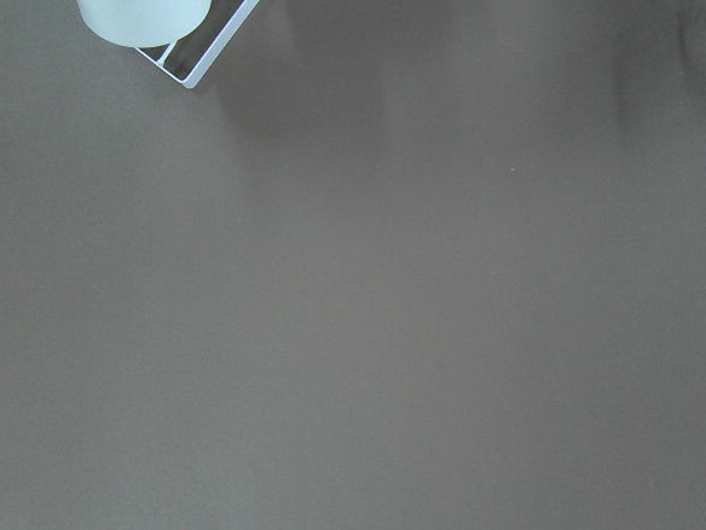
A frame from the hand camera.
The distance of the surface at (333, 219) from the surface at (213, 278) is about 95mm.
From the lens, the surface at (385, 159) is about 392mm away.
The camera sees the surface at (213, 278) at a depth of 403mm.
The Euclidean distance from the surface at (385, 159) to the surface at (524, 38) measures 126mm.
